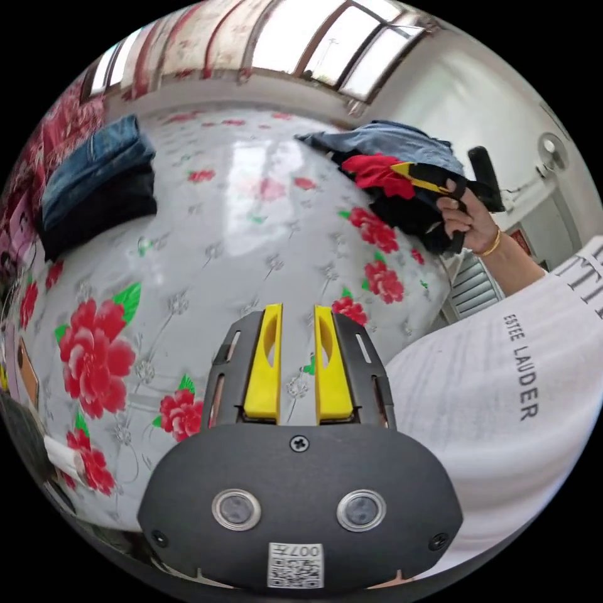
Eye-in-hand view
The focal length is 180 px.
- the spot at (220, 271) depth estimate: 0.286 meters
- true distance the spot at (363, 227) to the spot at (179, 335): 0.532 meters
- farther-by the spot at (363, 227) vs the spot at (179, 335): 0.260 meters
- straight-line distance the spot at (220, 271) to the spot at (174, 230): 0.146 meters
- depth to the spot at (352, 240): 0.441 meters
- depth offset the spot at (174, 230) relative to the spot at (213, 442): 0.240 meters
